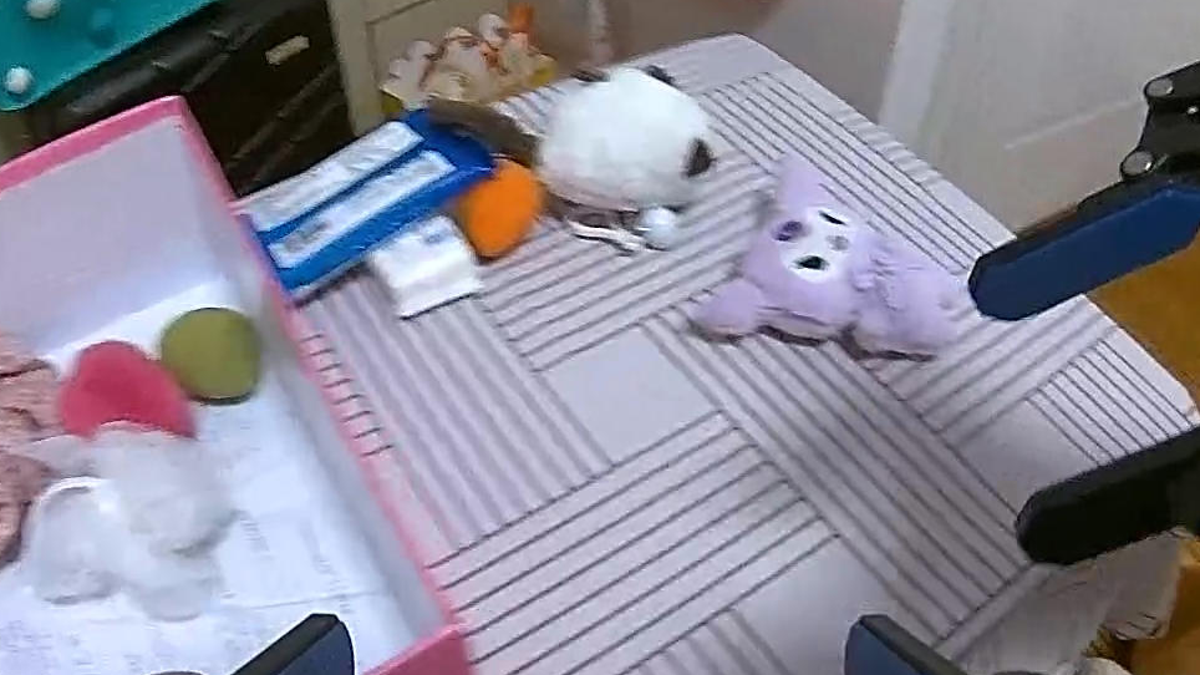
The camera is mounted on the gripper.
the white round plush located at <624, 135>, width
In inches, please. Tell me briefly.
About 2.7 in, judging by the image.
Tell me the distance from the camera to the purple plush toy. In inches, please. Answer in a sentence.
It's 15.3 in away.
